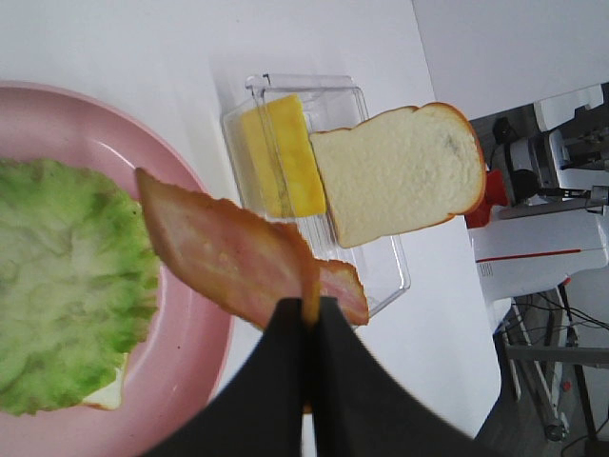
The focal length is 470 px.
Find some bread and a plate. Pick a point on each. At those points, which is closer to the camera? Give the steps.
Bread: at (401, 171), depth: about 38.6 cm
Plate: at (174, 368), depth: about 27.4 cm
Depths: 27.4 < 38.6
Closer to the camera: plate
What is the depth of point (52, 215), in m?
0.221
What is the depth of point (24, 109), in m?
0.229
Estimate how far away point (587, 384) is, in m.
3.593
